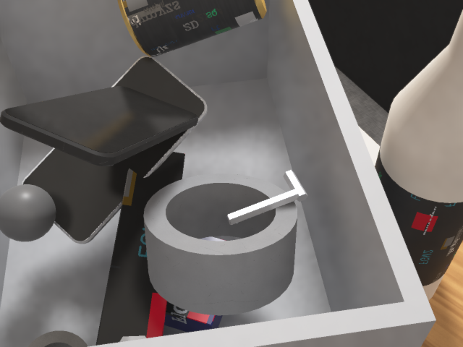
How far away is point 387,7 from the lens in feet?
5.51

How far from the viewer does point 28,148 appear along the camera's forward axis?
593mm

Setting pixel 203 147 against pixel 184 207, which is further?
pixel 203 147

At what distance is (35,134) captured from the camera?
32.2 centimetres

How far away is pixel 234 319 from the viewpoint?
46.3 centimetres

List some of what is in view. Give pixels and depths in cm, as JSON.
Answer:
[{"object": "hex key", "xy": [272, 202], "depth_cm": 38.4}]

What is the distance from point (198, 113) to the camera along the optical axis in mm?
470

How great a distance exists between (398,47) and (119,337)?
5.004 ft

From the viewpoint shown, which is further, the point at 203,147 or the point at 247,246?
the point at 203,147

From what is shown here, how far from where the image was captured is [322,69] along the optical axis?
1.335ft

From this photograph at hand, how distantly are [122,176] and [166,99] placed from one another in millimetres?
74

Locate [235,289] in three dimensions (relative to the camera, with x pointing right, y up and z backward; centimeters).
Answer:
(0.3, -7.3, -35.3)

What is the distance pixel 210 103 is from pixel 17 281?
0.912ft

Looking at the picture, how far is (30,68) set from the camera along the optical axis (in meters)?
0.60

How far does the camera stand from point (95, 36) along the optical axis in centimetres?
58.0

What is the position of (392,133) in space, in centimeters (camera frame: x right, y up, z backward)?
(10.0, 2.5, -34.9)

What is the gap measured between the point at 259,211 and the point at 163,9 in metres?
0.18

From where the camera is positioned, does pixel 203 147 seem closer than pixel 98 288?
No
